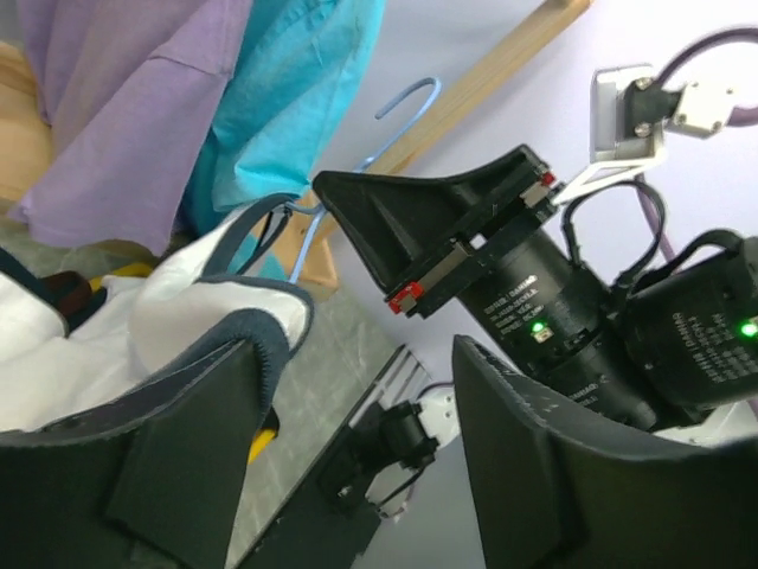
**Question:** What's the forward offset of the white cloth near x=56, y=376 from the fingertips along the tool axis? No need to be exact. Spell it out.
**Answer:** three inches

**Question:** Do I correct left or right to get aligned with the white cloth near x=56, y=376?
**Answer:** left

